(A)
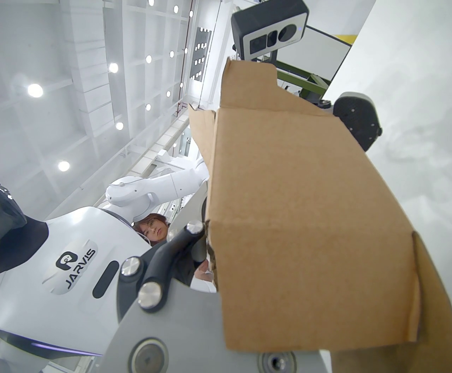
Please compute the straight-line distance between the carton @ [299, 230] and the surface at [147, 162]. 6.25 meters
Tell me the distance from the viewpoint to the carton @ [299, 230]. 0.06 meters
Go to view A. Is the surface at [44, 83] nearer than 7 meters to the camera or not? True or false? true
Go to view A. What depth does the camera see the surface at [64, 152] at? 3.85 meters
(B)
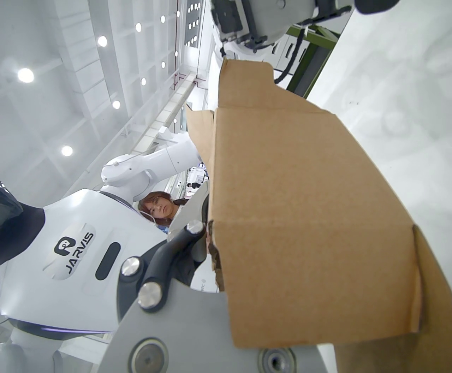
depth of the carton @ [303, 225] 0.06 meters
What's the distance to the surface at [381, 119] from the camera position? 0.24 meters
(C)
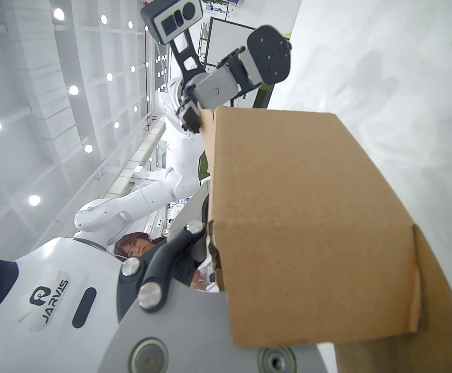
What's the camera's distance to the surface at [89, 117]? 4.32 meters
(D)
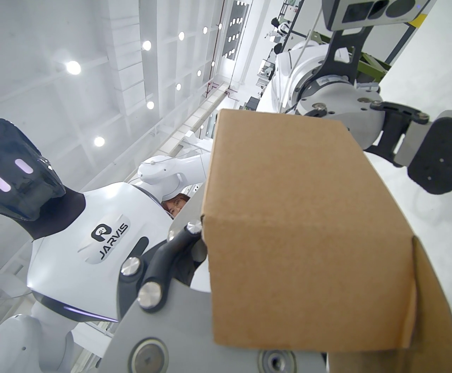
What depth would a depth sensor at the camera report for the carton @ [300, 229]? 0.05 meters
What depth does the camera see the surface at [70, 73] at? 3.31 meters
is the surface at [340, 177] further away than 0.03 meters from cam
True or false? true
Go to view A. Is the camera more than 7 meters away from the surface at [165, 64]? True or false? false
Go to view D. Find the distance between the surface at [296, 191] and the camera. 0.07 meters
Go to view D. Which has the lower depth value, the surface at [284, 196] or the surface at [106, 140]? the surface at [284, 196]
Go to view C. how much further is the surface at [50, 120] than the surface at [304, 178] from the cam 3.53 meters
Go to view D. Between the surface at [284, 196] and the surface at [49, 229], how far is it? 0.45 meters
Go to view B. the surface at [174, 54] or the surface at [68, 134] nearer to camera the surface at [68, 134]
